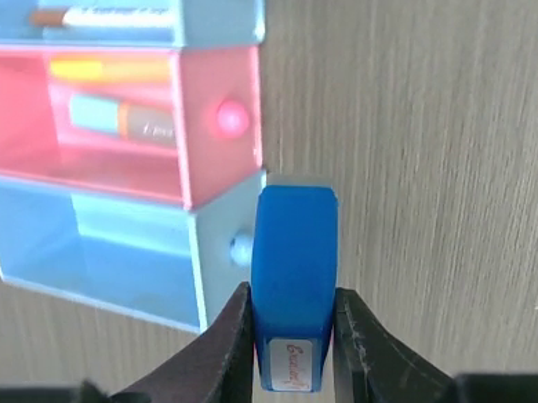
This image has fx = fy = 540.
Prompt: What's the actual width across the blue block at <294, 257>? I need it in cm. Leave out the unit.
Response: 1.9

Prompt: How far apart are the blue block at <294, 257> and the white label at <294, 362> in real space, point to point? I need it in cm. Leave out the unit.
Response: 2.7

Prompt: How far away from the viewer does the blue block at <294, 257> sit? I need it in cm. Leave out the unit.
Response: 12.9

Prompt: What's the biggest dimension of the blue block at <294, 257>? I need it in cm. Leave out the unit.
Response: 5.5

